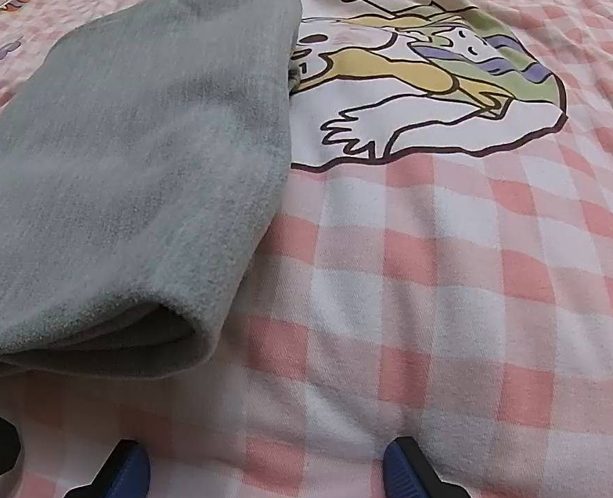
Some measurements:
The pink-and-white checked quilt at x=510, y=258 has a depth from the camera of 4.6 in.
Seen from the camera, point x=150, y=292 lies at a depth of 2.6 in.
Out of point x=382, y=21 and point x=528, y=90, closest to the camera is point x=528, y=90.
